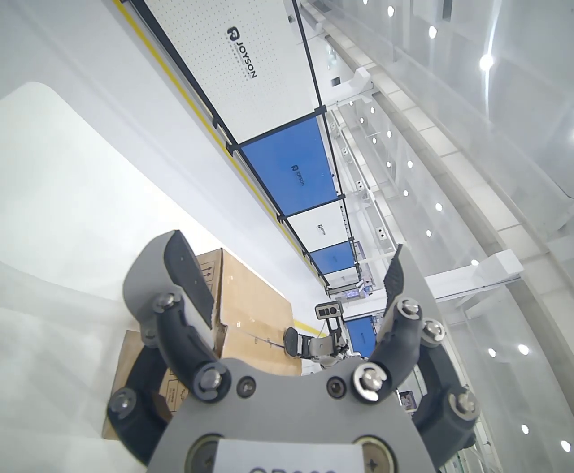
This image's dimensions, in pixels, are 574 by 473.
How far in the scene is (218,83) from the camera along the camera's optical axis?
1.896 m

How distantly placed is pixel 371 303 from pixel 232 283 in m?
7.080

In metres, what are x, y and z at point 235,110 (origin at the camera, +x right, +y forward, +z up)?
(-0.576, 2.103, 1.259)

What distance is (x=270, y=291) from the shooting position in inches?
18.20

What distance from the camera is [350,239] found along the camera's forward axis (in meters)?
4.199

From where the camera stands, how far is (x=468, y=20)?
548.9 cm

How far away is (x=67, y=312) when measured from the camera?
25.1 centimetres

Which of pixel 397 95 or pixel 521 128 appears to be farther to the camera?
pixel 397 95

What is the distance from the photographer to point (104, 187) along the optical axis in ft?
1.120

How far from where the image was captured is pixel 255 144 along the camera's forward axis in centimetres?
242.2

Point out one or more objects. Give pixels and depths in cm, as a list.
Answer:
- box (250,309): 35.7 cm

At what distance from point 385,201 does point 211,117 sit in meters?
8.356

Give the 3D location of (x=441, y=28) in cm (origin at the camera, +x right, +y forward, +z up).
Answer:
(496.9, 644.9, 701.0)

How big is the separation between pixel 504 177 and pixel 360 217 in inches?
179.01

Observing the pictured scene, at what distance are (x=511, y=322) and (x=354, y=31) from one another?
13.548 meters

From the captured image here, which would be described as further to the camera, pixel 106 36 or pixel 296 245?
pixel 296 245

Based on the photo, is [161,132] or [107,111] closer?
[107,111]

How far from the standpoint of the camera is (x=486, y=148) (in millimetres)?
6258
